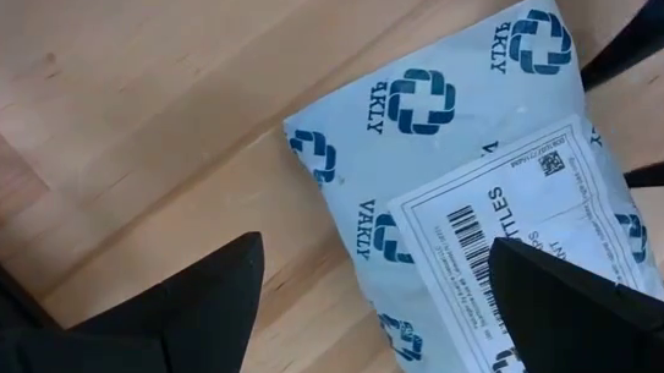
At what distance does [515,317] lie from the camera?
0.299 feet

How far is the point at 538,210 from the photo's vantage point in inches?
5.58

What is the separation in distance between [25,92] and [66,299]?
0.08 m

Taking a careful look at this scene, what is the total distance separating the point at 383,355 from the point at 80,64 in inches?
6.97

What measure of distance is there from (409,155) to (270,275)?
0.259 ft

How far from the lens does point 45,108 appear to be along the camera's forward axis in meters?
0.16

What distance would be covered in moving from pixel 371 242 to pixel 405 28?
0.301 feet

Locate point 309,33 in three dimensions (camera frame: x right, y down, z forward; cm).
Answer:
(-0.9, -6.4, 16.4)

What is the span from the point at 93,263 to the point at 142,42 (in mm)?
92

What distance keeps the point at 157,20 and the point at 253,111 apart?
0.170 feet

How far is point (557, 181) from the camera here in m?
0.14

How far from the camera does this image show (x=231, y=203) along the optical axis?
16.7 cm

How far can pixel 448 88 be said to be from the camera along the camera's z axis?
5.44 inches

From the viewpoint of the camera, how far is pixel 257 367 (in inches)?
6.93

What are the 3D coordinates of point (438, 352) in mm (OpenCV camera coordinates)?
(42, 65, 154)

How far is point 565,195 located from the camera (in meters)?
0.14

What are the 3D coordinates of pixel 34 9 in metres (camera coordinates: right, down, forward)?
(-0.114, -0.068, 0.152)

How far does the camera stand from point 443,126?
140 millimetres
